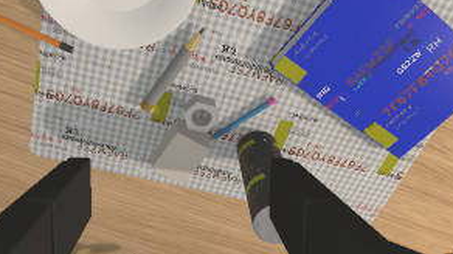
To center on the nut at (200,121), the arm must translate right.
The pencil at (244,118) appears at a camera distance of 42.8 cm.
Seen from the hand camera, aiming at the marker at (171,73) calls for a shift up.
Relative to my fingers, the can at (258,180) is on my right.
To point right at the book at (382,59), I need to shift 22.2 cm to the right and 3.9 cm up.
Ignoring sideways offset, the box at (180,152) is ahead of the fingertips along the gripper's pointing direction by 28.7 cm.
